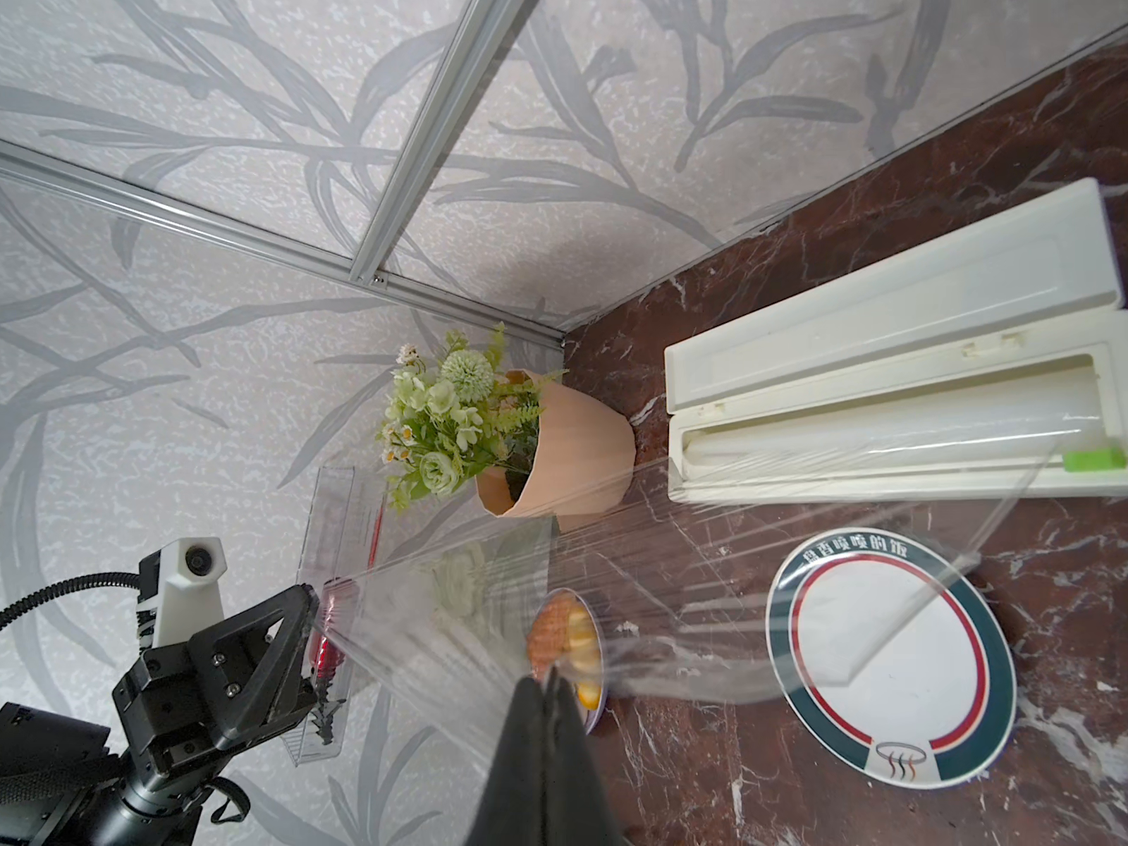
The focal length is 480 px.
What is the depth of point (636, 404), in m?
0.718
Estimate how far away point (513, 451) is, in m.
0.644
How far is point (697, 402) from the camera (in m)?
0.513
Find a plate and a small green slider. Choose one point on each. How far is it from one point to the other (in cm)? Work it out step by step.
Plate: at (914, 720), depth ≈ 37.0 cm
Small green slider: at (1102, 460), depth ≈ 26.3 cm
Gap across the image ≈ 19.8 cm
Depth gap = 37.0 - 26.3 = 10.7 cm
Distance = √(gap across the image² + depth gap²) = √(19.8² + 10.7²) = 22.5 cm
